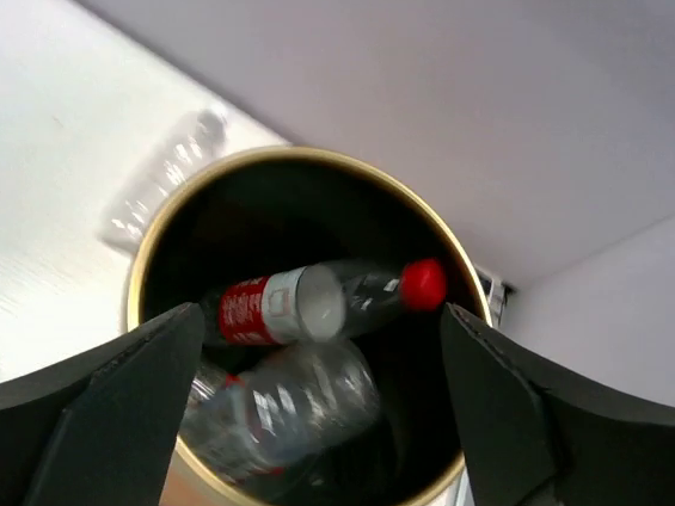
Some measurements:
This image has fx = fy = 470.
Does the spot at pixel x=556, y=439 fall at a range of less than 3 centimeters from the camera? (yes/no)
No
Is the spot at pixel x=77, y=230 out past 29 centimeters from the camera? (yes/no)
Yes
Give me the depth of the spot at pixel x=115, y=332. Reply in plain English.
It's about 45.4 centimeters away.
camera distance: the spot at pixel x=286, y=365 less than the spot at pixel x=132, y=135? (yes/no)
Yes
